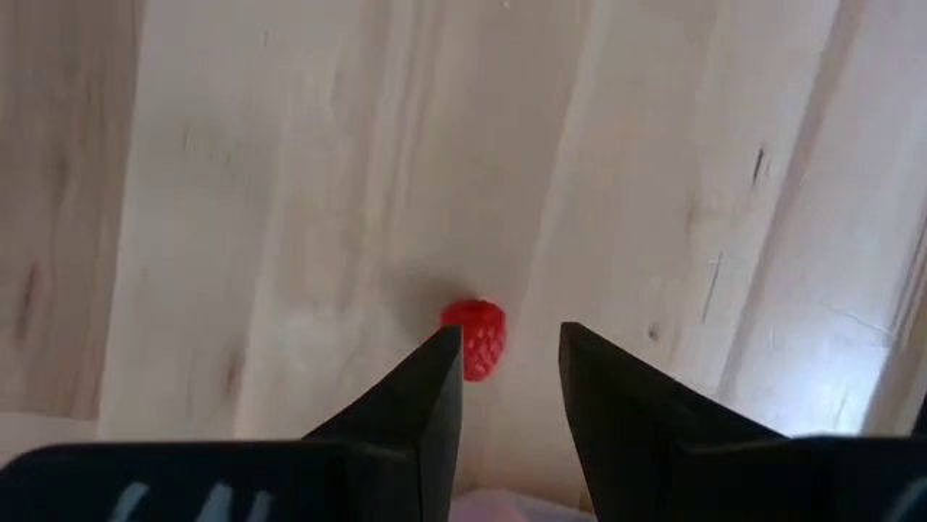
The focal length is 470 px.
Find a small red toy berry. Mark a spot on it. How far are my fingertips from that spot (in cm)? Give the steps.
Where the fingertips would meet: at (518, 342), depth ≈ 10.9 cm
Small red toy berry: at (474, 338), depth ≈ 15.3 cm
Ahead = object depth - fingertip depth = 15.3 - 10.9 = 4.4 cm
Right of the fingertips ≈ -1.0 cm
Down from the fingertips ≈ 0.6 cm
Total distance = √(ahead² + right² + down²) = √(4.4² + (-1.0)² + 0.6²) = 4.6 cm
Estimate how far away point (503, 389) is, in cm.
17.8
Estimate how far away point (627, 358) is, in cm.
8.5
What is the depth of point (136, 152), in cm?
14.7
